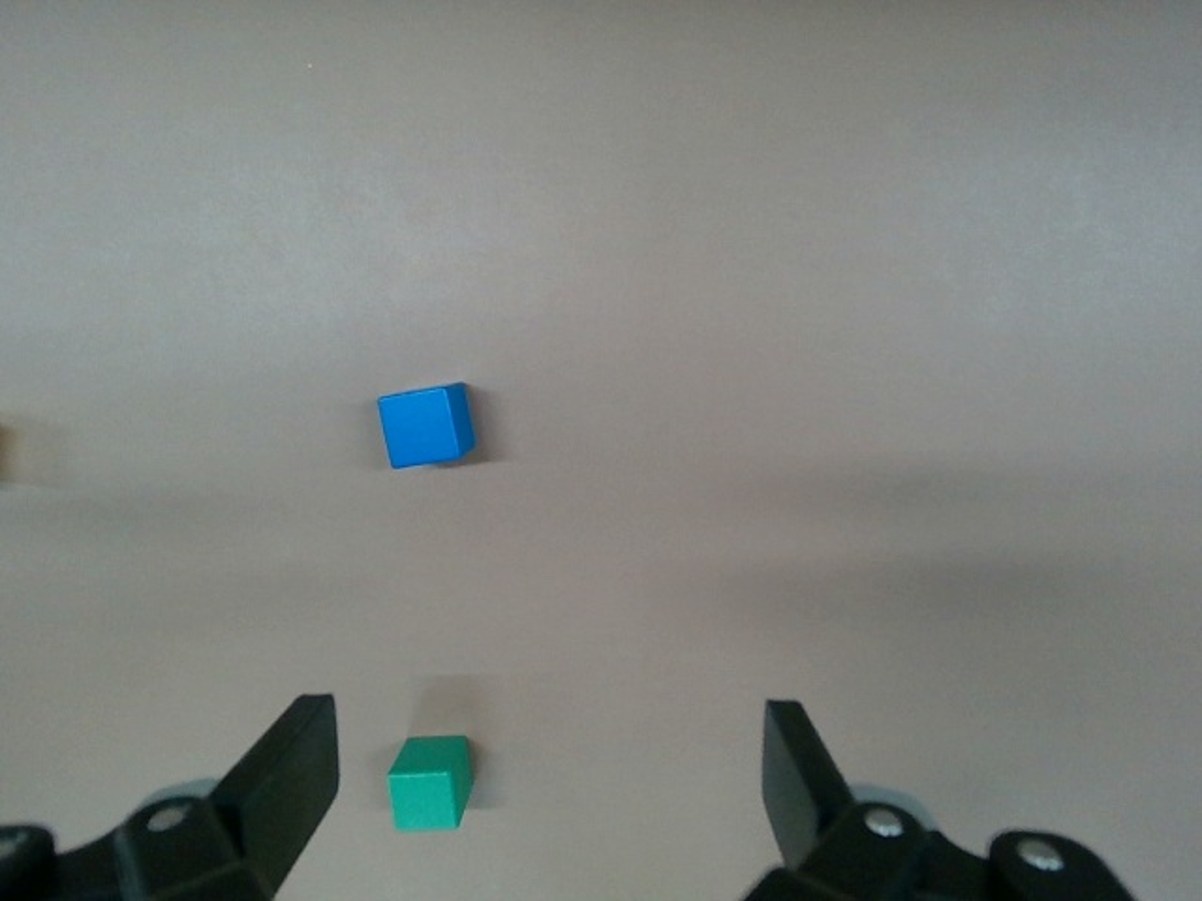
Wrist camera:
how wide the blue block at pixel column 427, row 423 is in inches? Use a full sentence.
To grasp the blue block at pixel column 427, row 423, the gripper must open about 2.4 in.
